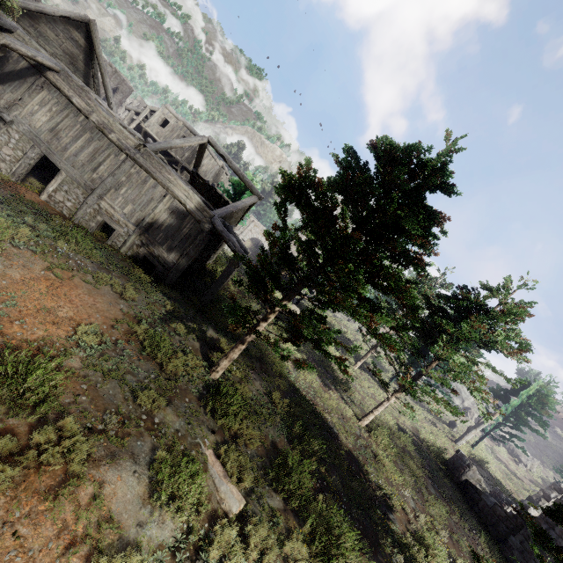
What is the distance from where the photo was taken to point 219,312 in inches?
531

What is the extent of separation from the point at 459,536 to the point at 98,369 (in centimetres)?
1650

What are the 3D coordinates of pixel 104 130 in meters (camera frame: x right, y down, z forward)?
(-8.05, -6.85, 12.79)

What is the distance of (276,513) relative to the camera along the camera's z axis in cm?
703

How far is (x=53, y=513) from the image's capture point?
4062mm

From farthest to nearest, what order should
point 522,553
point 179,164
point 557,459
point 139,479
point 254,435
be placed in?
1. point 557,459
2. point 179,164
3. point 522,553
4. point 254,435
5. point 139,479

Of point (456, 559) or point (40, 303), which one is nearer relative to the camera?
point (40, 303)

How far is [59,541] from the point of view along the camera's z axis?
12.9ft

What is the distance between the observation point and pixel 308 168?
8602 mm

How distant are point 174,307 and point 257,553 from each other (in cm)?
841

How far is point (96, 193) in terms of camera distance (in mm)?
12898

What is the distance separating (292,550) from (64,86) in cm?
1868

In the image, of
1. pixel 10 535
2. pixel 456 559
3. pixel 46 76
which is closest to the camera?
pixel 10 535

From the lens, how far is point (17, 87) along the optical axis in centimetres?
1235

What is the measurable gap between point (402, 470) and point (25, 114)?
24.6 m

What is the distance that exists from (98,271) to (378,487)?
13.7 metres

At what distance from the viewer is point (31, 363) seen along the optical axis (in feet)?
17.9

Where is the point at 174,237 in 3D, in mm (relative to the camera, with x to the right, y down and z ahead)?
(-5141, -2094, 13539)

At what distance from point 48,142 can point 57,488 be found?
14.4m

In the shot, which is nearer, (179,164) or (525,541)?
(525,541)

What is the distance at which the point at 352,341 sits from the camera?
117ft

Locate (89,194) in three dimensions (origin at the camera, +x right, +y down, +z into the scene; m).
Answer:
(-8.84, -3.99, 12.95)

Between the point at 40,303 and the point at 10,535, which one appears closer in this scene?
the point at 10,535
